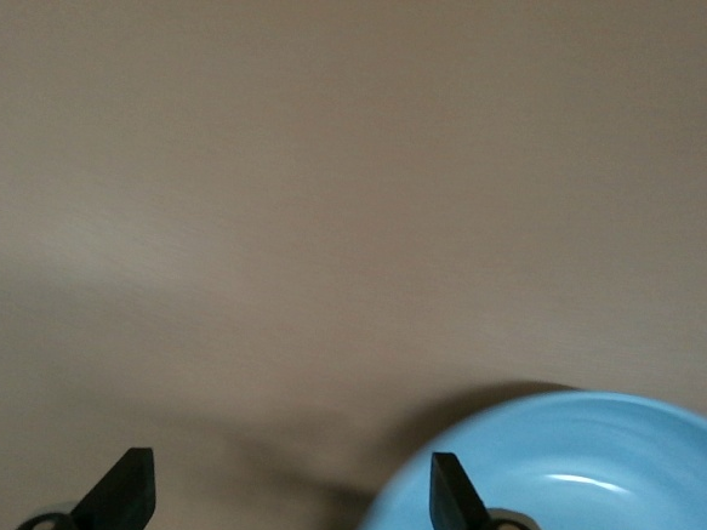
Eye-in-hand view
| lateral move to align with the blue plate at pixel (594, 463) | Right by 5 inches. |
